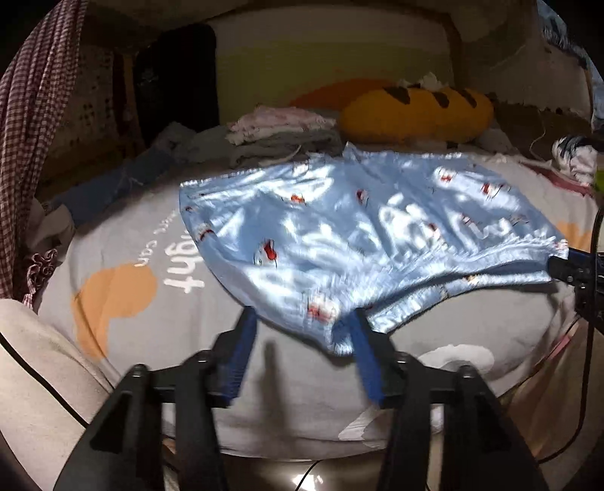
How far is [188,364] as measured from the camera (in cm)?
6.8

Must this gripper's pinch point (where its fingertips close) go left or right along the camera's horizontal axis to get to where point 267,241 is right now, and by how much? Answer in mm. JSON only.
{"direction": "left", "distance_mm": 25}

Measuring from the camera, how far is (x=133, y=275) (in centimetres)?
17.4

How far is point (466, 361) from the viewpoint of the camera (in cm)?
10.0

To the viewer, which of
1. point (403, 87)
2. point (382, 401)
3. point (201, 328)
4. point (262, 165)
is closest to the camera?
point (382, 401)

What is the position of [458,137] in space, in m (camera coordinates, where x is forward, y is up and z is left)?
(0.646, 0.435, -0.598)

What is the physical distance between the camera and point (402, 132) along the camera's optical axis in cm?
60.2

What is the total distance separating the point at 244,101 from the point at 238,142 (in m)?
0.73

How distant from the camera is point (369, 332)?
0.09 meters

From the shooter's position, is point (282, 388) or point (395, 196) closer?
point (282, 388)

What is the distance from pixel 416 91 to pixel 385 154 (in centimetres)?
48.8

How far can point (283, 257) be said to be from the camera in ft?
0.52

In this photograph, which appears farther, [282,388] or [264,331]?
[264,331]

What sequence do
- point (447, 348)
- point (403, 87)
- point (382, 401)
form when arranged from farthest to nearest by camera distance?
point (403, 87) > point (447, 348) > point (382, 401)

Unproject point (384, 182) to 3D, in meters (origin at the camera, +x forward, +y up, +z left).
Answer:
(0.246, 0.080, -0.096)

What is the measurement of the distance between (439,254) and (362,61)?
1326 millimetres

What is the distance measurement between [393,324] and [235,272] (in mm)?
104

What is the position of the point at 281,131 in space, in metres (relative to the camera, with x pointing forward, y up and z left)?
(0.523, 0.301, 0.048)

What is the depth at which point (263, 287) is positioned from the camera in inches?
5.19

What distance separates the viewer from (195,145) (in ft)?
2.79

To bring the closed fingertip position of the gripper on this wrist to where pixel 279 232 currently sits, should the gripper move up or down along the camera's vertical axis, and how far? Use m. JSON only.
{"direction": "up", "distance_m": 0.050}

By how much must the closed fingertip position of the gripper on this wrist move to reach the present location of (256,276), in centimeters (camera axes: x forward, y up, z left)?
(0.7, 2.0, 2.6)

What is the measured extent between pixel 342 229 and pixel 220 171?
45.6 centimetres

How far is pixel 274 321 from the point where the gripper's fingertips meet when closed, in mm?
17

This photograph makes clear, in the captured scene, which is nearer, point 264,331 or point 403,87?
point 264,331

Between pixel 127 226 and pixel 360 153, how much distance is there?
0.41m

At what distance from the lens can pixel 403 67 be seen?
0.93 metres
